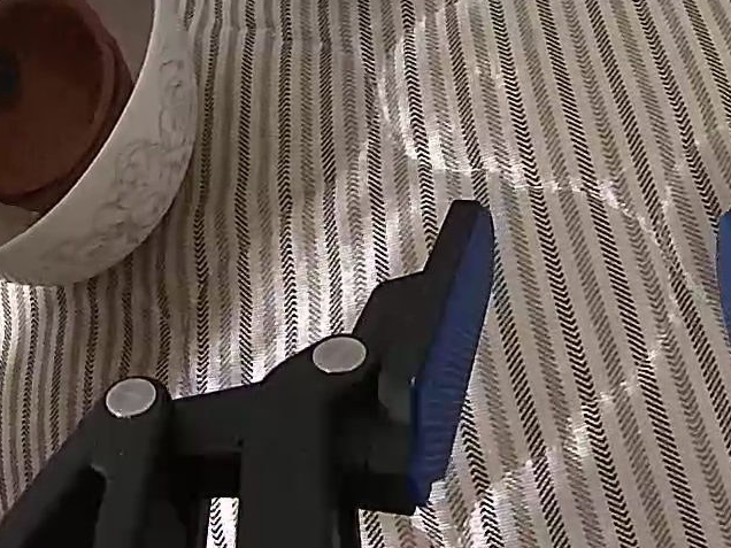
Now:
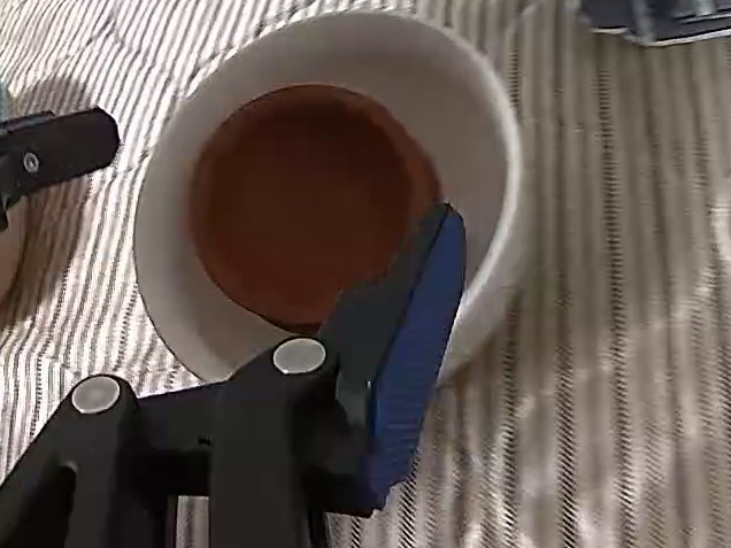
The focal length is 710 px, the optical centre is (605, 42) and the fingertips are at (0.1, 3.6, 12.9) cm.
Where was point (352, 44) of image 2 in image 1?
out of view
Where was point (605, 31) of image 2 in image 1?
out of view
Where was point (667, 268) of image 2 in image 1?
[330, 141]
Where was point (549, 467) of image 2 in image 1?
[233, 337]
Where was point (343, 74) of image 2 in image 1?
out of view
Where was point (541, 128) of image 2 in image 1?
[236, 33]
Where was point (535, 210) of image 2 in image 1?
[225, 104]
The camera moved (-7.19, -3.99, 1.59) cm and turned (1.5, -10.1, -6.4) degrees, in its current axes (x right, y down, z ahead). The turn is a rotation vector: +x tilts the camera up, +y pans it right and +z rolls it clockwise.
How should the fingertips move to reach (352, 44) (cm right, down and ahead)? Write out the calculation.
In image 1: out of view, so can't triangulate
Estimated depth: about 21.4 cm
Right of the camera: about -8.0 cm
Down from the camera: about 0.1 cm
Offset = (right, down, depth) - fingertips = (-8.0, 0.1, 21.4) - (0.1, 3.6, 12.9) = (-8.1, -3.5, 8.5) cm
Would the fingertips close on that exact spot? no
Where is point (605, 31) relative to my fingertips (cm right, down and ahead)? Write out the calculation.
In image 1: out of view, so can't triangulate
Estimated depth: about 24.7 cm
Right of the camera = (x - centre x) * depth / focal length = (605 - 605) * 24.7 / 710 = 0.0 cm
Down from the camera = (y - centre y) * depth / focal length = (31 - 42) * 24.7 / 710 = -0.4 cm
Offset = (right, down, depth) - fingertips = (0.0, -0.4, 24.7) - (0.1, 3.6, 12.9) = (-0.1, -4.0, 11.8) cm
Would the fingertips close on that exact spot? no
